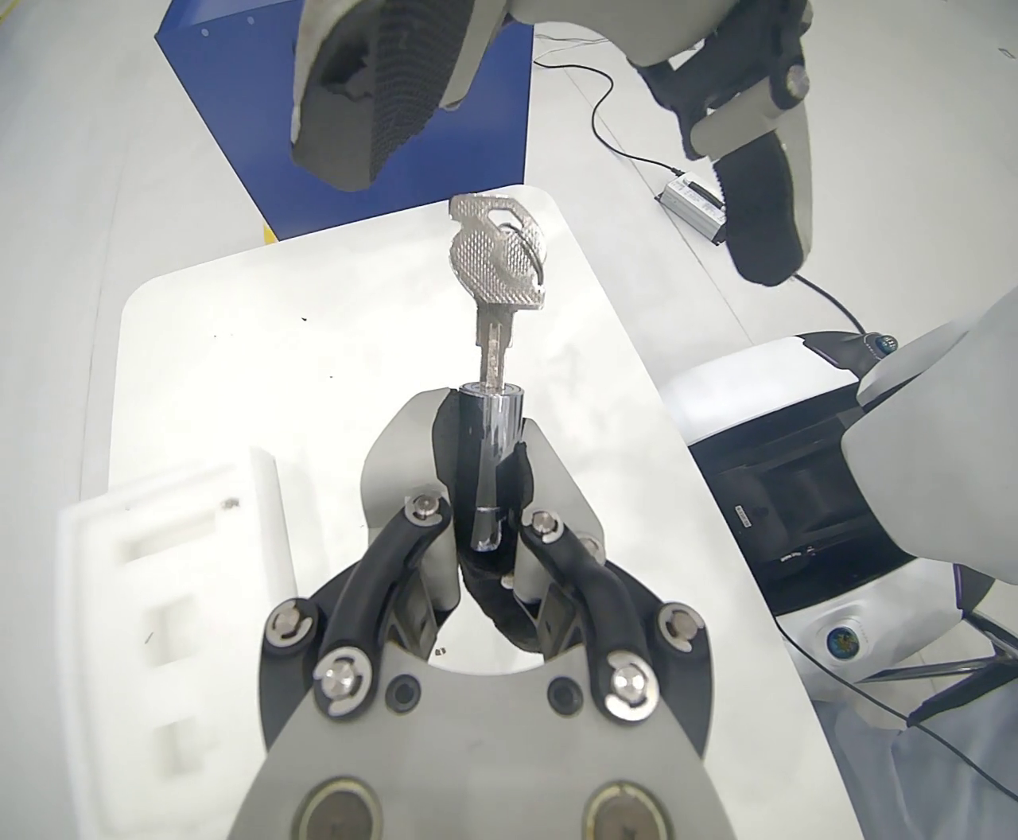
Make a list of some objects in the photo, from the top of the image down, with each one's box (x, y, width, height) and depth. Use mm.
1. silver power adapter: [657, 173, 69, 72]; 1269 mm
2. silver metal key: [449, 194, 97, 200]; 105 mm
3. white foam tray: [56, 449, 240, 391]; 322 mm

